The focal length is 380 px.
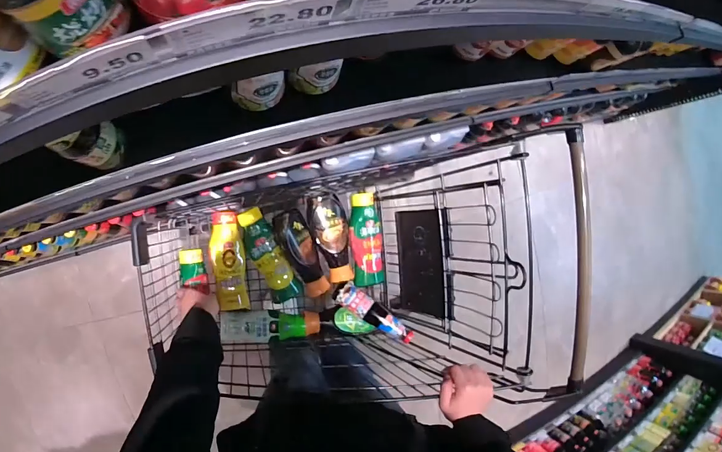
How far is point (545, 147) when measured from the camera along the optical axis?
56.59 inches

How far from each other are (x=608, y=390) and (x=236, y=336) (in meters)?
1.861

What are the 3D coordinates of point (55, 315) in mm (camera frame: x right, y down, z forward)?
(-1165, 368, 1088)

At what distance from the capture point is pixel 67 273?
3.458ft

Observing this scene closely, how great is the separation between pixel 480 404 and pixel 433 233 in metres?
0.340

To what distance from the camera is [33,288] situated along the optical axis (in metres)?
1.036

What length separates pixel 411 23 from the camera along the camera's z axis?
0.210m

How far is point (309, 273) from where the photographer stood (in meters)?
0.862

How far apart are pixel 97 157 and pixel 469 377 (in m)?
0.633

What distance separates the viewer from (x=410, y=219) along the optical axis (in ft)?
2.628

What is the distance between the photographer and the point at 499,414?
57.50 inches

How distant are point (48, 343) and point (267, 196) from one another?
123.0 cm

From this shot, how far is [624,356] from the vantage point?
6.877ft

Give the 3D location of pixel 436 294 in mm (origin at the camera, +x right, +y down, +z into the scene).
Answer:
(156, 139, 757)

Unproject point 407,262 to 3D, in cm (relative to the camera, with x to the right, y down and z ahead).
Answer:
(10.2, 7.8, 82.0)

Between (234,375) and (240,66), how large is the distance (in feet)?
4.573

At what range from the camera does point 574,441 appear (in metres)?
1.340
